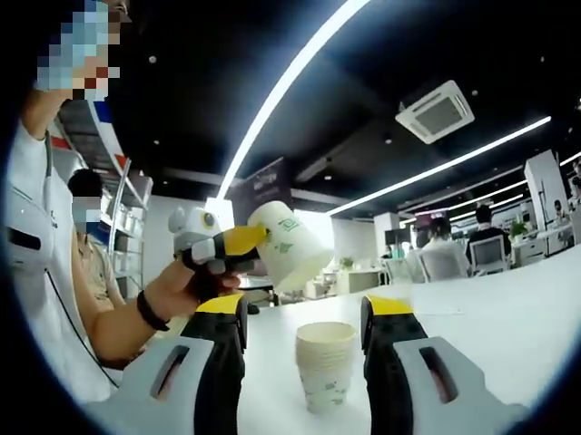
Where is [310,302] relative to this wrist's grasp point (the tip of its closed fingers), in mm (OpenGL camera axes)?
(43, -431, -825)

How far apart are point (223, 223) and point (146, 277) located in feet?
8.696

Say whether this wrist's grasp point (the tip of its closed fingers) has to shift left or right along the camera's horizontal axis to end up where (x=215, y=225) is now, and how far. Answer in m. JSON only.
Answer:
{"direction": "left", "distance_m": 0.147}

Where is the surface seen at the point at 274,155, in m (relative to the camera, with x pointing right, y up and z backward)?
(-0.532, 1.153, -3.789)

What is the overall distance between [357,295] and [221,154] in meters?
3.492

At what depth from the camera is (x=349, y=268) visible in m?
5.031

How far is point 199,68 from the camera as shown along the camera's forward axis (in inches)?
64.20

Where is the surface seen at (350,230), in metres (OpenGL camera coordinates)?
(1.812, -0.682, -6.782)

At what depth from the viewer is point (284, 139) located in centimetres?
331.7

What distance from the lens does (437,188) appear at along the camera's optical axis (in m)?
5.101

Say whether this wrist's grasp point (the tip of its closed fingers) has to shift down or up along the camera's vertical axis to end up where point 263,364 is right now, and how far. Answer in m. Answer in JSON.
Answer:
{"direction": "down", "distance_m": 0.251}

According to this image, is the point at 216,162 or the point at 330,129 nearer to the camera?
the point at 330,129

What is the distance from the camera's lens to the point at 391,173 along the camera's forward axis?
448.1 cm

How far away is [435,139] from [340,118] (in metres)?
1.687

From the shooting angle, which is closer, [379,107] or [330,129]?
[379,107]

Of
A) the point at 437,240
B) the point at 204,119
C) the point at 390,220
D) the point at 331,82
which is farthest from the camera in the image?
the point at 390,220

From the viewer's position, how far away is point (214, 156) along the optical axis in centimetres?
347.6

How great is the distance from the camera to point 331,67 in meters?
1.909

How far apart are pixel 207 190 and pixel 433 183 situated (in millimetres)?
6500

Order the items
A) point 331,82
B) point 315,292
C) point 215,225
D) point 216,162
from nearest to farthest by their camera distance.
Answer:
point 215,225 → point 331,82 → point 216,162 → point 315,292

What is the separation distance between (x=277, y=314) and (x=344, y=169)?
4.121 metres

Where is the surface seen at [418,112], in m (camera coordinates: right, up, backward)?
(1.637, 1.374, -2.037)

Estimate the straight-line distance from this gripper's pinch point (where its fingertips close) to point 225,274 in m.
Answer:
0.194

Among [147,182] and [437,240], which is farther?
[147,182]

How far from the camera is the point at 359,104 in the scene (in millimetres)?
2498

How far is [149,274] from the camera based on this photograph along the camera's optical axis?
345.8 cm

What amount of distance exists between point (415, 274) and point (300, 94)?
2.960 m
